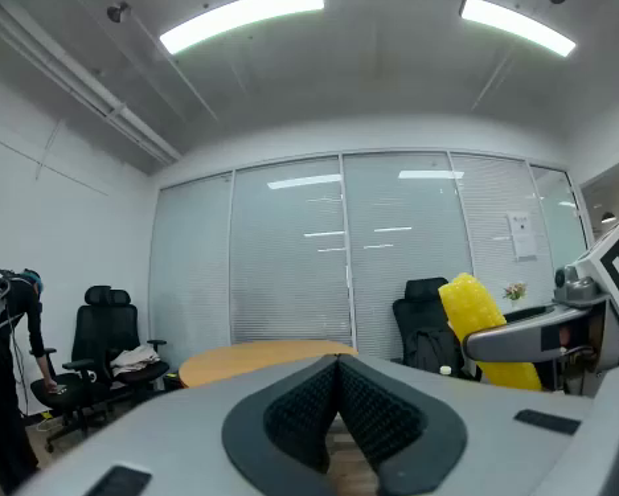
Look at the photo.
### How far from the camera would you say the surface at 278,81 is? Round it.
2.14 meters

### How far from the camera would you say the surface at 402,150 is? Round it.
1.64 meters

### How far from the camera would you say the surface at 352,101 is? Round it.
1.88 meters

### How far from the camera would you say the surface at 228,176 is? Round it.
1.97 meters

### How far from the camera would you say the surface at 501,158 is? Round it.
1.45 meters

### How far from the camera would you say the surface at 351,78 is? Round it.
1.94 meters

